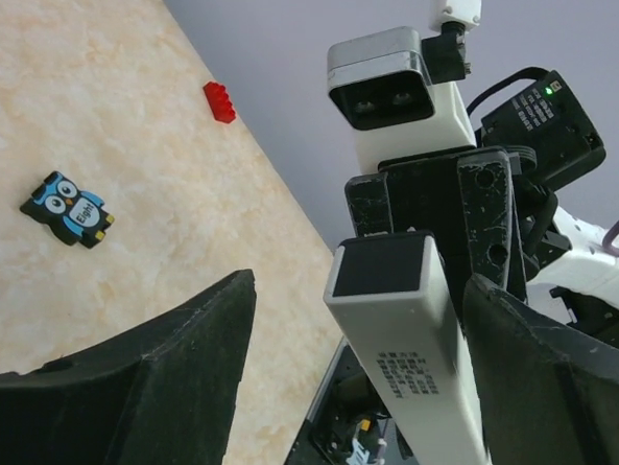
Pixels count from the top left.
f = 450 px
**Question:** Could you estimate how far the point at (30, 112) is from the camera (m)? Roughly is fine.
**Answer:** The camera sees the point at (30, 112) at a depth of 0.48 meters.

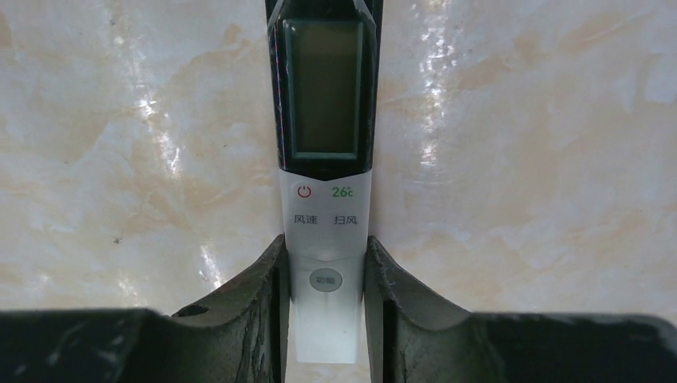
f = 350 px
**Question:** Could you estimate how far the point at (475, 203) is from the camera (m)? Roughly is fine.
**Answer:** The camera sees the point at (475, 203) at a depth of 0.14 meters.

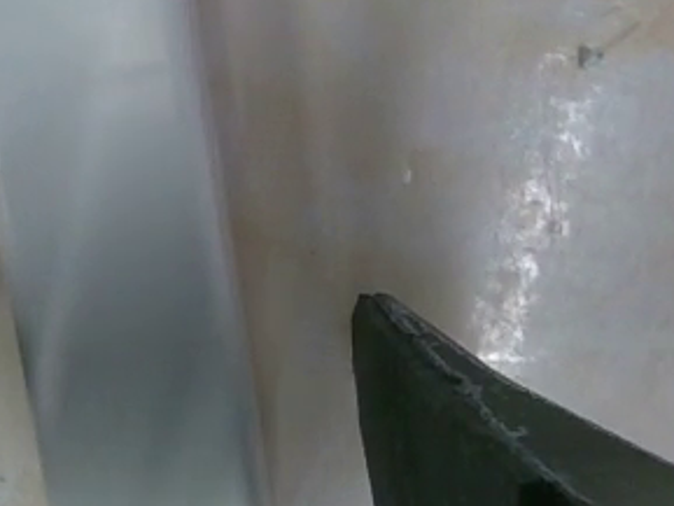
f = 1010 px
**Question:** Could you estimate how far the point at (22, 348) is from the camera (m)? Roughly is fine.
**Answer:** The camera sees the point at (22, 348) at a depth of 0.13 meters.

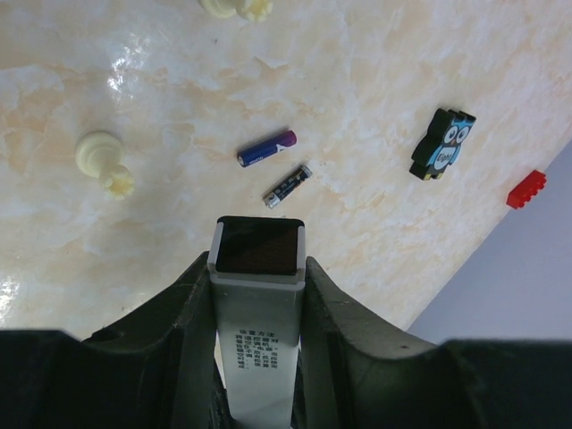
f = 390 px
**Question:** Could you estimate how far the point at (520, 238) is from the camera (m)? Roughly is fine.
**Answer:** The camera sees the point at (520, 238) at a depth of 0.76 meters.

